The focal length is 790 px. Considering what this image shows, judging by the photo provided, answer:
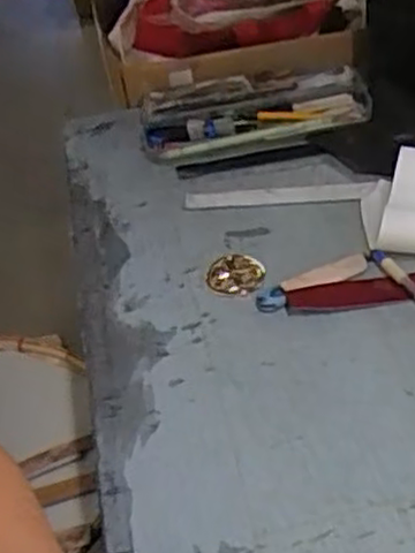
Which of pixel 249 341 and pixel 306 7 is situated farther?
pixel 306 7

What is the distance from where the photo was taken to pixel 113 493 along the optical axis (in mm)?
486

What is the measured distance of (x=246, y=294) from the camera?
0.602 metres

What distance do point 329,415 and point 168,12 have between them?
22.08 inches

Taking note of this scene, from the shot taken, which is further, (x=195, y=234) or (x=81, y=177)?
(x=81, y=177)

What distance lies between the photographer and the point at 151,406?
1.756 ft

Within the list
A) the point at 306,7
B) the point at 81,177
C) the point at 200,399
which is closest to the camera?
the point at 200,399

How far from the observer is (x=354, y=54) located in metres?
0.839

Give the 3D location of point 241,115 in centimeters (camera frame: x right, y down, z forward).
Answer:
(3.3, -15.4, 77.8)

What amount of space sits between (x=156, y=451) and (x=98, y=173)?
0.343 metres

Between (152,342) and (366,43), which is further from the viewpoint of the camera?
(366,43)

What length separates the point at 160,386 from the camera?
550mm

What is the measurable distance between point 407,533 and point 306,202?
333 mm

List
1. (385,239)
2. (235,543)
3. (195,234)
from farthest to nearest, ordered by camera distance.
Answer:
(195,234) → (385,239) → (235,543)

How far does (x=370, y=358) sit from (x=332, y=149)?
263mm

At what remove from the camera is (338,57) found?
0.844m

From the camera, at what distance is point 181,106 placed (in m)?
0.808

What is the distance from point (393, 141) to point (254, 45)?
0.221 m

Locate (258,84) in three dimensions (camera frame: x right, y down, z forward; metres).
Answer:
(0.053, -0.193, 0.818)

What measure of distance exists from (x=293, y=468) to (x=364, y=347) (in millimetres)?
113

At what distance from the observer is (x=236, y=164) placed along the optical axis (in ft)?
2.447

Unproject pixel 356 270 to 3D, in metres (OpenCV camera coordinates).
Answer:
(0.115, -0.005, 0.604)

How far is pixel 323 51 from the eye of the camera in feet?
2.757
